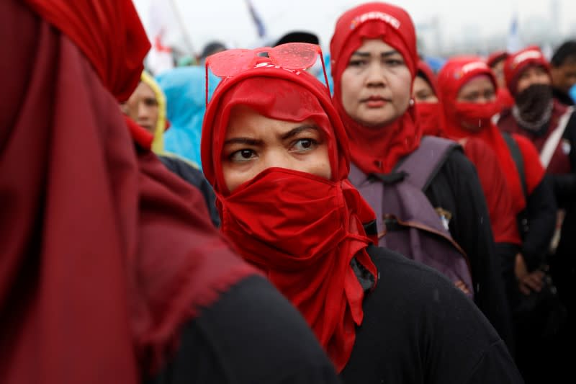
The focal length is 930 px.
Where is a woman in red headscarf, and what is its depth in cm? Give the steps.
Location: (331, 235)
Opposite edges: (207, 59), (443, 382)
Apparent size = √((443 − 207)² + (382 − 59)²) = 400 px
True size ≈ 58.4 cm
Depth = focal length × true size / apparent size = 930 × 58.4 / 400 = 135.8 cm
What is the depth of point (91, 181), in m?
0.933
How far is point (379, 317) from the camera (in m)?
1.307
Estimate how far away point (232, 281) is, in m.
0.955
